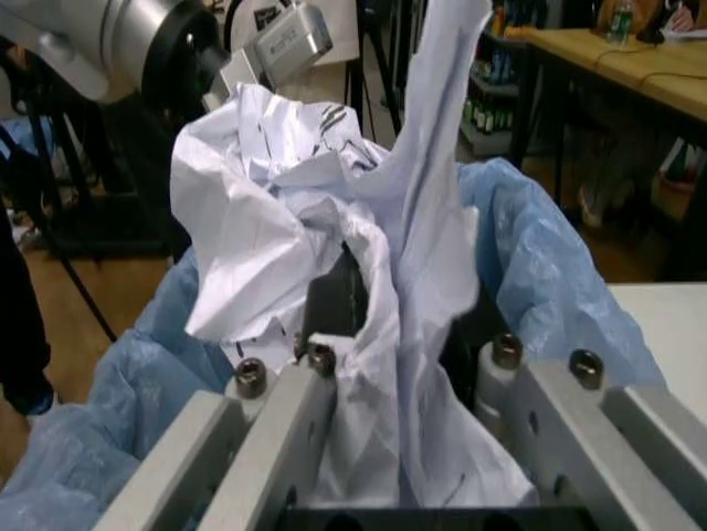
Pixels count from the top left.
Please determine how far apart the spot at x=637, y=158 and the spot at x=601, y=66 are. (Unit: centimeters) 80.9cm
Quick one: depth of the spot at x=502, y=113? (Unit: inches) Roughly 99.7in from the viewpoint.
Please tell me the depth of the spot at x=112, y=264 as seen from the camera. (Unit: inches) Depth: 69.6in.
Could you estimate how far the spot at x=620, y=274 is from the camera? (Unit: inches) The spot at x=620, y=274 sits about 63.6in away.
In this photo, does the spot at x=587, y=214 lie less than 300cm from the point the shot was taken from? Yes
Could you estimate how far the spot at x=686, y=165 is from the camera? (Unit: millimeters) Its depth is about 2068mm.
